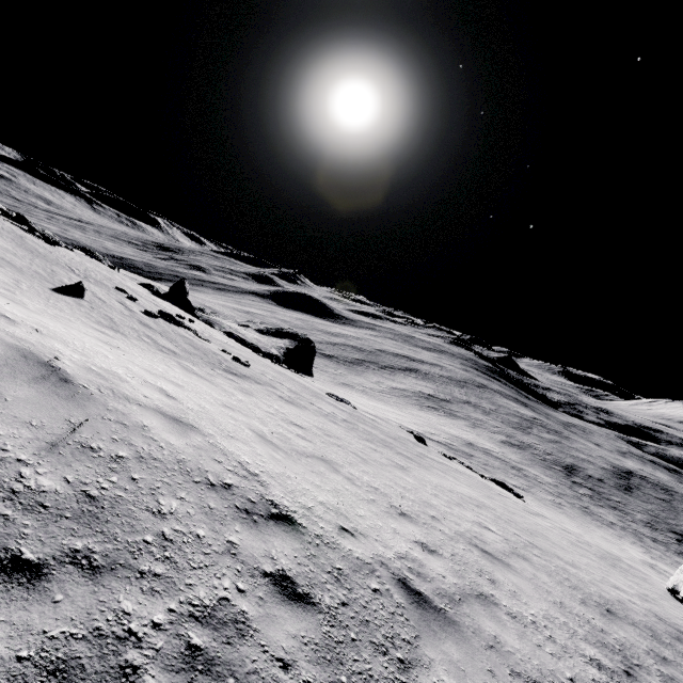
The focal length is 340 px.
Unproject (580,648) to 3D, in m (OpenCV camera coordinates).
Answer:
(4.31, 5.55, 6.18)

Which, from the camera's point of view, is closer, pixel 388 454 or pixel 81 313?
pixel 81 313

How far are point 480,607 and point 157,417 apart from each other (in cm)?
613

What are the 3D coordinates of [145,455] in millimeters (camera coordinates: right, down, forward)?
(-2334, 1355, 4070)

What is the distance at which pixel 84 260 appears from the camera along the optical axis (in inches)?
773

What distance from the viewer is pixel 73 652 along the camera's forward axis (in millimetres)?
2131

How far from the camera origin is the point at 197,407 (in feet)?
22.0

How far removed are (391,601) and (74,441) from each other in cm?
431

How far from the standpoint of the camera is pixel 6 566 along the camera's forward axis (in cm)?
231

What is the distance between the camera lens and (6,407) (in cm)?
344

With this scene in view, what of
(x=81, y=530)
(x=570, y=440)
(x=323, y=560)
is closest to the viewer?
(x=81, y=530)

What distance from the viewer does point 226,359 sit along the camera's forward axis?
49.3 feet

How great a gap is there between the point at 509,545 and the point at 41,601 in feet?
35.1

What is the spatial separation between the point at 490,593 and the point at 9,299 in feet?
36.4

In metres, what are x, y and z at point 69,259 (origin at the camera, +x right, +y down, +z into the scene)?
(-12.26, -3.68, 15.41)

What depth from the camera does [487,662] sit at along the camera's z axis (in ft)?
15.1

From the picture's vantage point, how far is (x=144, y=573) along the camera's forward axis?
9.30 ft

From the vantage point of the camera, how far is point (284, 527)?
4488 mm

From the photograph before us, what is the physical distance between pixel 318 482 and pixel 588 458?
2492 inches

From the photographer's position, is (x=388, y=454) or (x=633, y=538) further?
(x=633, y=538)

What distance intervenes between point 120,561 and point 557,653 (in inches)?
273

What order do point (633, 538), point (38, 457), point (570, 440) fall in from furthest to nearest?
point (570, 440) → point (633, 538) → point (38, 457)

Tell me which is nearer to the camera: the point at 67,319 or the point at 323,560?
the point at 323,560
